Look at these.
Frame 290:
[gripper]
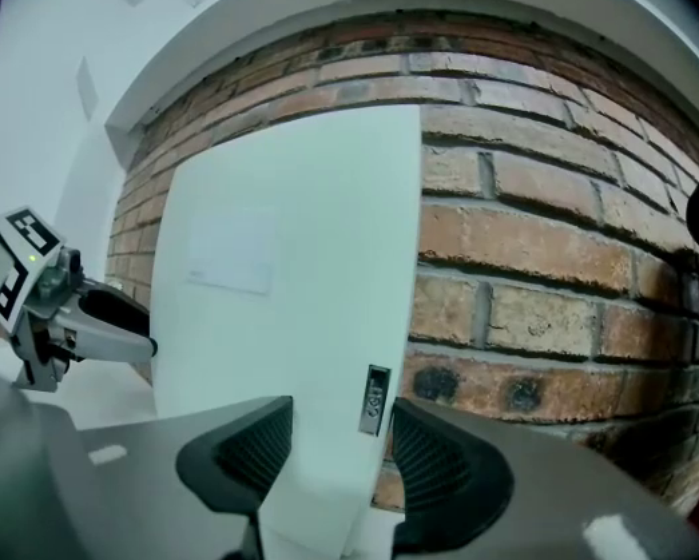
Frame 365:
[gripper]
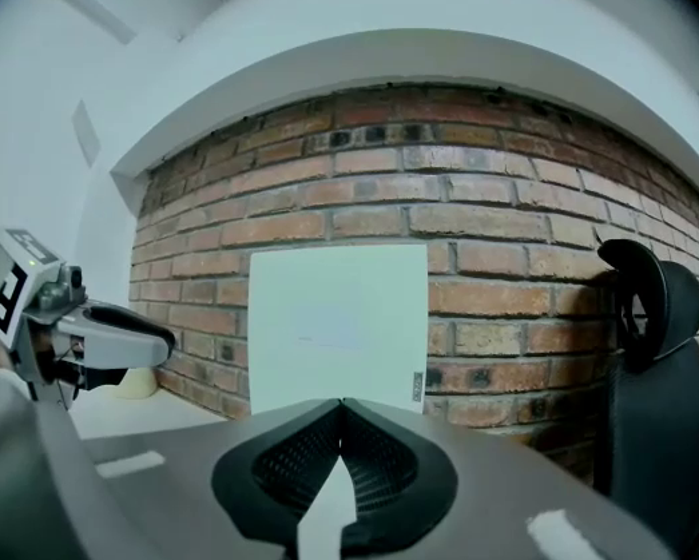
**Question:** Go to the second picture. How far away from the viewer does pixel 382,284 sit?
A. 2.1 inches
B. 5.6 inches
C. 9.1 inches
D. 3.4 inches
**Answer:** C

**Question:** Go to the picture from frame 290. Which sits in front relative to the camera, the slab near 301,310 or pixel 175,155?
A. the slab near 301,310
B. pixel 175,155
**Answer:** A

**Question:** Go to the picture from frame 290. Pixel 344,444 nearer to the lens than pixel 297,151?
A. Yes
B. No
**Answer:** A

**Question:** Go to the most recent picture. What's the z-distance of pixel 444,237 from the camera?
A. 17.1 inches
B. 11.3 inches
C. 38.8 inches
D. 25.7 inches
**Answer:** B

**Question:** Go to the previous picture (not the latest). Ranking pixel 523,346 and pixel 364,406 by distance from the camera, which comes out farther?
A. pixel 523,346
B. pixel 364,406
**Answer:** A

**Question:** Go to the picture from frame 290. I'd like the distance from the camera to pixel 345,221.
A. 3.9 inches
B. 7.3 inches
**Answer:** A

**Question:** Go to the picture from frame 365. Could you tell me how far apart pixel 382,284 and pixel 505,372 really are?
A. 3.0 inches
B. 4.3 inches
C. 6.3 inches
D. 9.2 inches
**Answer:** D

